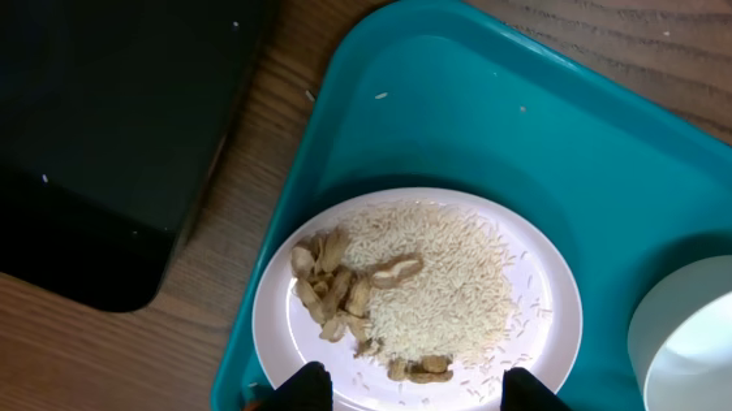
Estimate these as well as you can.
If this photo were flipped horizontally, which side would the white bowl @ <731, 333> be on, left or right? Left
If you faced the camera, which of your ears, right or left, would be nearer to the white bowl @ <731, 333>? Left
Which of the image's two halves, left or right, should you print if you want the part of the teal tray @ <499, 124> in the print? Right
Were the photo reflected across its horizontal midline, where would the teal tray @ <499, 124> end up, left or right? Right
